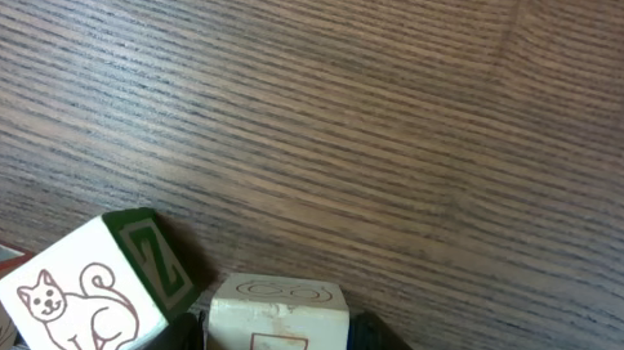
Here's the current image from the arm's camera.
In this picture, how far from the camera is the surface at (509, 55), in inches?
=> 4.8 in
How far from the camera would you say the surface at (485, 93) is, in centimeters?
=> 12.0 cm
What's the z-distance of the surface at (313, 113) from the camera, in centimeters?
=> 11.9 cm
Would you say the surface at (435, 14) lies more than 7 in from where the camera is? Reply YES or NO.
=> NO
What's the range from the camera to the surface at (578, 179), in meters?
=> 0.120 m
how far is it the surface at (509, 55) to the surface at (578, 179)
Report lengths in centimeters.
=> 3.9 cm
